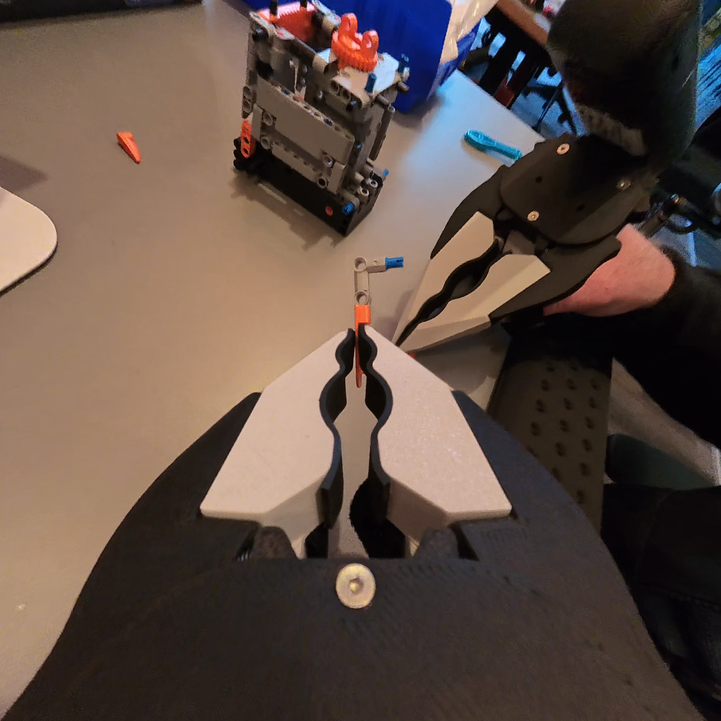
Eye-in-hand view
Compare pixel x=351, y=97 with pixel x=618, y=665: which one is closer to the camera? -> Pixel x=618, y=665 is closer to the camera.
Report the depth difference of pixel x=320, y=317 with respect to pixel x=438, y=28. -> My estimate is -9.2 centimeters.
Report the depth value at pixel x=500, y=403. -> About 23.6 centimeters.
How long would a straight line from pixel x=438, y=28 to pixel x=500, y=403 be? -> roughly 36.8 centimeters
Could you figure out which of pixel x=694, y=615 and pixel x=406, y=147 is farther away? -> pixel x=406, y=147
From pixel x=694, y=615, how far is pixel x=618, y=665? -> Straight line: 23.2 centimeters.
